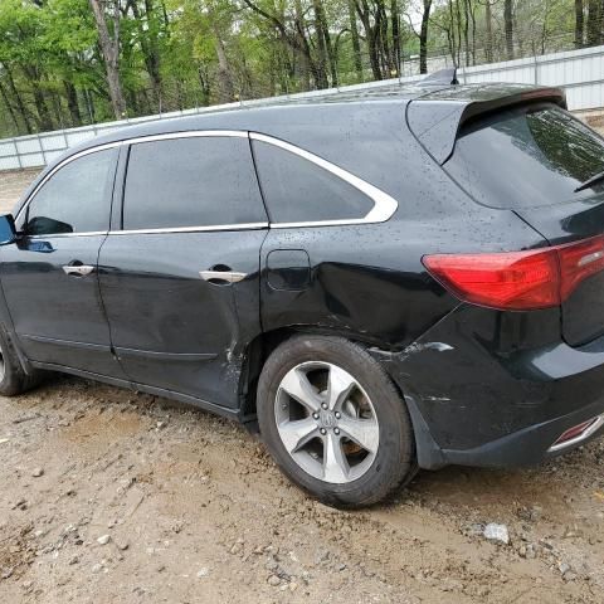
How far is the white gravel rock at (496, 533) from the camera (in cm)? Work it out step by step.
Edge pixels: (483, 533), (508, 533)
Actual size ≈ 10.2 cm
Apparent size = 508 - 483 = 25 px
Focal length ≈ 650 px
Depth = focal length × actual size / apparent size = 650 × 10.2 / 25 = 265.2 cm
